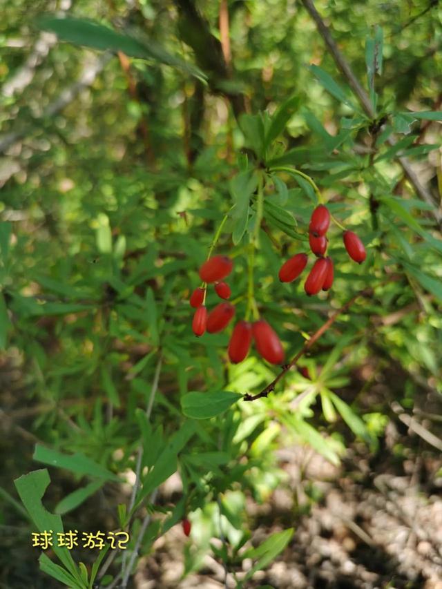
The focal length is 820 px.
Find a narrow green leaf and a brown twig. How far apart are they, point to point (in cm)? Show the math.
Narrow green leaf: pixel (113, 41), depth ~ 15.5 cm
Brown twig: pixel (306, 346), depth ~ 23.7 cm
Difference in the image plane ~ 7.7 cm
Depth difference = 23.7 - 15.5 = 8.2 cm
Total distance = sqrt(difference in the image plane**2 + depth difference**2) = sqrt(7.7**2 + 8.2**2) = 11.2 cm
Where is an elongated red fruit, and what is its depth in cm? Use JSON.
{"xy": [239, 342], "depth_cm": 18.3}
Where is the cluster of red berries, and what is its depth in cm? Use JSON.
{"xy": [285, 275], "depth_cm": 19.6}
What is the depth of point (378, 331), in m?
0.32
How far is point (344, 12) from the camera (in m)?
0.31
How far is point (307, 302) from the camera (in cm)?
29.7
